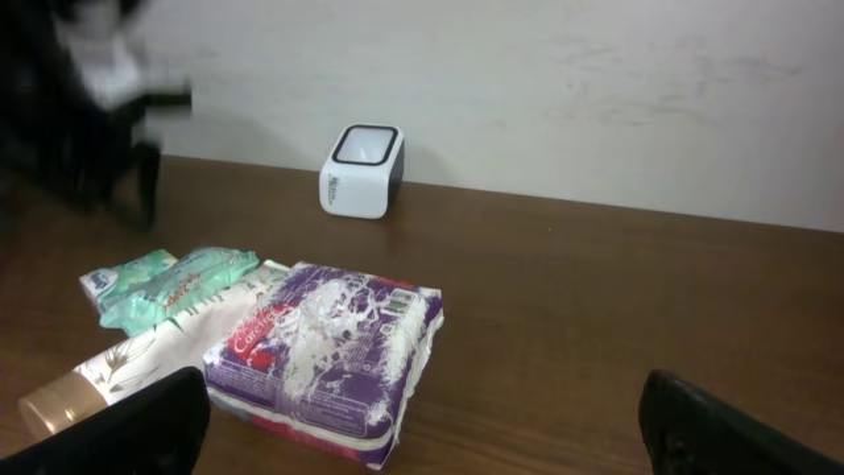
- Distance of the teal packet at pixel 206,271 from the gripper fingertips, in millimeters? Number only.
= 321
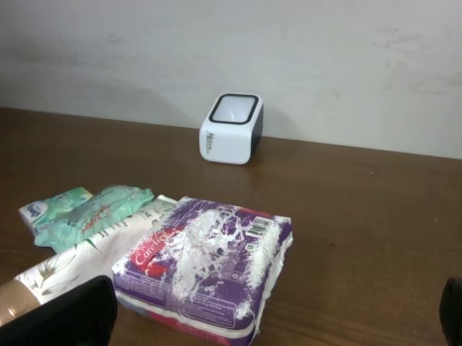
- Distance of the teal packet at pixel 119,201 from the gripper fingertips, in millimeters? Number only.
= 323
